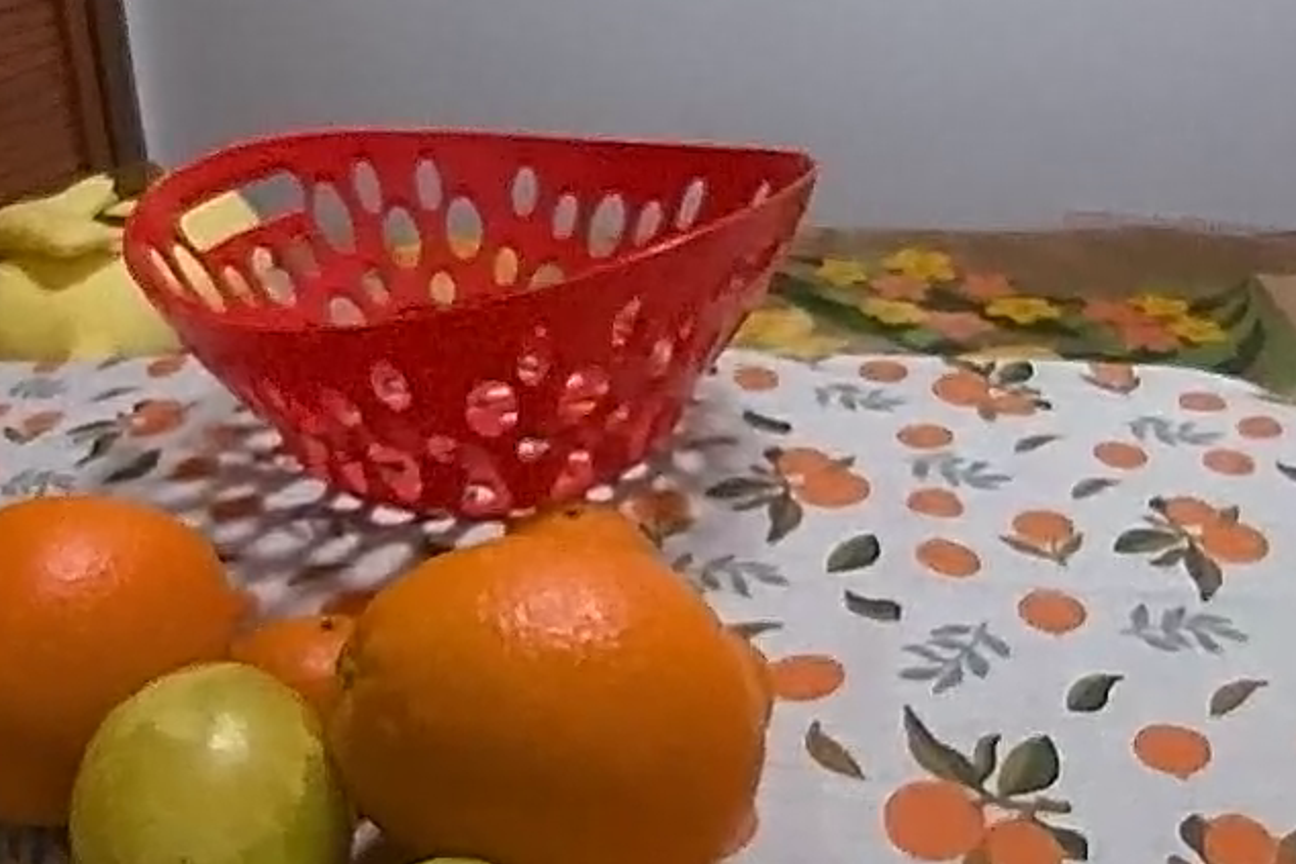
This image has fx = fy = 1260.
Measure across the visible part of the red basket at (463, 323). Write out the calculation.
True span ~ 17.1 cm
Edges: (161, 308), (726, 337)
Span in pixels = sqrt((726 - 161)**2 + (337 - 308)**2) = 566 px
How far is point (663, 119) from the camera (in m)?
2.20
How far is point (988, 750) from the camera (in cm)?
30.1
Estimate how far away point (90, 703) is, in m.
0.26
